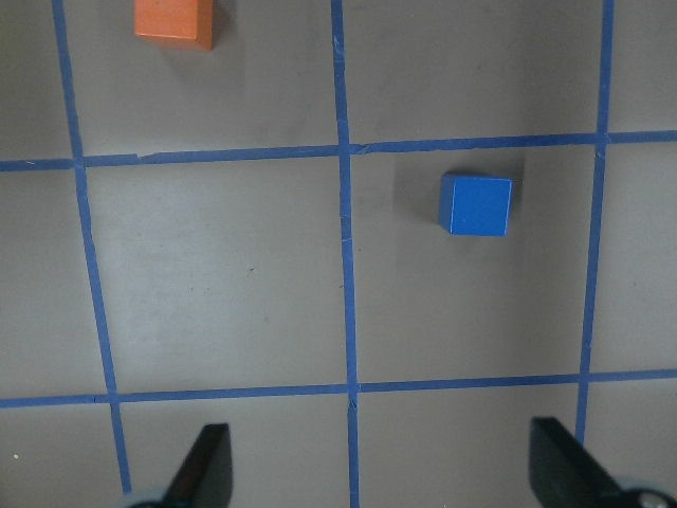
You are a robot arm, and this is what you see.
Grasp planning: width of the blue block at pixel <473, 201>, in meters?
about 0.059 m

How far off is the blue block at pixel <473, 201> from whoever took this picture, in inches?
about 16.3 in

